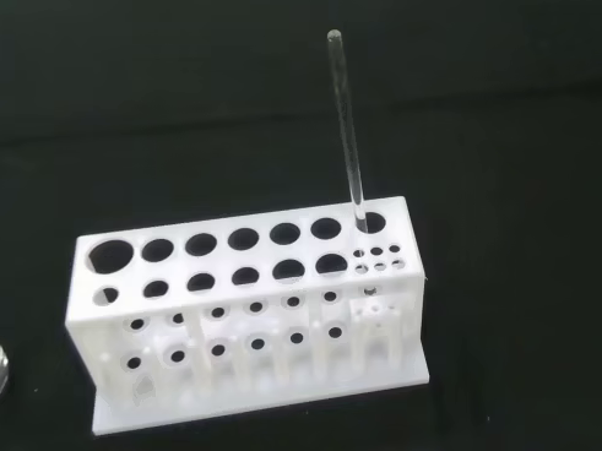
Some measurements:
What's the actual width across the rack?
132 millimeters.
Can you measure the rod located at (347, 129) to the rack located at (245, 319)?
153 millimeters.
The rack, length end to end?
229 millimeters.
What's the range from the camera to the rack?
508 millimeters.
